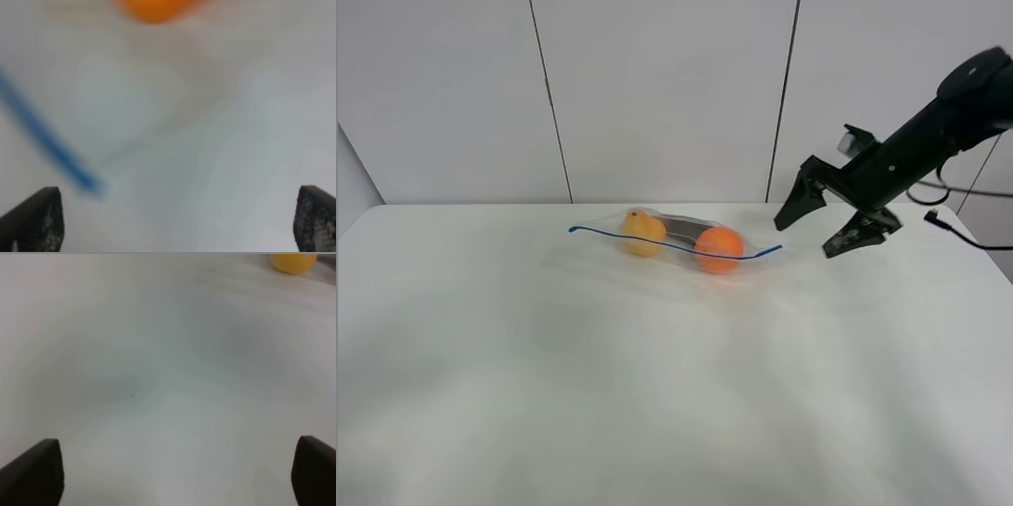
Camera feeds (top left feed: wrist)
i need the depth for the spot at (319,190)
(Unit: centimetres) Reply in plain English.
Depth: 11.1 cm.
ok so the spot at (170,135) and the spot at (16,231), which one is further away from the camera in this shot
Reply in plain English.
I'd go with the spot at (170,135).
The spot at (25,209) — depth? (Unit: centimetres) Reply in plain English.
9.8 cm or so.
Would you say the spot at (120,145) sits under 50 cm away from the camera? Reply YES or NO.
YES
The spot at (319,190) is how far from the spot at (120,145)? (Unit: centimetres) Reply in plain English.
Somewhere around 18.3 cm.
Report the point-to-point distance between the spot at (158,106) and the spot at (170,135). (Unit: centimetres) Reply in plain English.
Straight line: 2.4 cm.
